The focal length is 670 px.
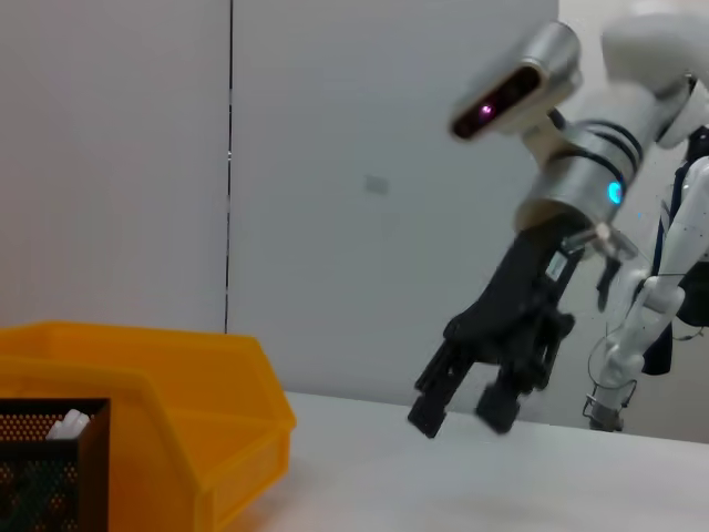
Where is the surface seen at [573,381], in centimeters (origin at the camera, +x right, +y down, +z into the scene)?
(75.9, 37.8, 228.1)

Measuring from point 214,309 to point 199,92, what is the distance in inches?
10.48

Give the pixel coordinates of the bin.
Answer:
[166,410]

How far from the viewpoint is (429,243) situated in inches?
31.46

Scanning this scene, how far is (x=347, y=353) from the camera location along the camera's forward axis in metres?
0.831

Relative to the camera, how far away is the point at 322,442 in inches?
25.29

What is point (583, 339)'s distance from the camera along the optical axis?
89.10 inches

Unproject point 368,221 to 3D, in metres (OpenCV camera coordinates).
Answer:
(0.025, -0.059, 0.816)

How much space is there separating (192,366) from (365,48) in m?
0.471

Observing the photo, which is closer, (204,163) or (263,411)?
(263,411)

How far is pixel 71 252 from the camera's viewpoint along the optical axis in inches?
24.21

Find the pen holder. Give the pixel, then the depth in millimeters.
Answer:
[50,466], 290 millimeters

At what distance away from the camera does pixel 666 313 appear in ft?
5.662

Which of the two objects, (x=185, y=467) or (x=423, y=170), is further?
(x=423, y=170)

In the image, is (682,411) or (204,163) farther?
(682,411)

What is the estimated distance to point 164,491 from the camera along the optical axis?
377 mm

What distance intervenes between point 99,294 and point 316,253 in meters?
0.275

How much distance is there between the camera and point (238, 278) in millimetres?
868

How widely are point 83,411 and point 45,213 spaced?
0.287 meters
